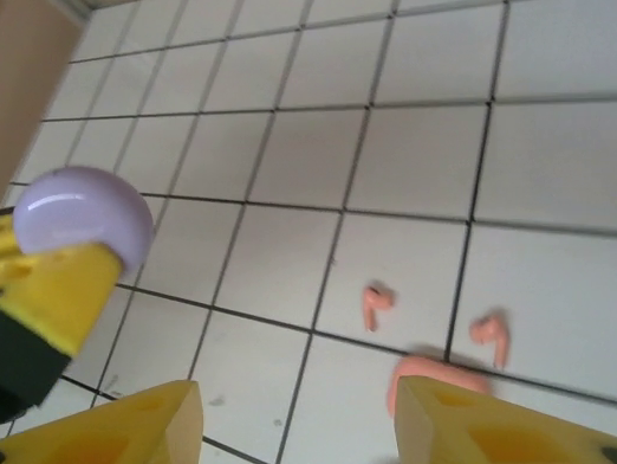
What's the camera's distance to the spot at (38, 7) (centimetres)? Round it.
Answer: 69 centimetres
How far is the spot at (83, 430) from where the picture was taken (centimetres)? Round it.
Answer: 7 centimetres
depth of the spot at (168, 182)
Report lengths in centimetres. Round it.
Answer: 49 centimetres
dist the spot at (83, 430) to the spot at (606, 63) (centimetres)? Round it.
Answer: 39 centimetres
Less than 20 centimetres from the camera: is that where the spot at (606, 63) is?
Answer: nope
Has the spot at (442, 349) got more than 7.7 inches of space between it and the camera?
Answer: yep
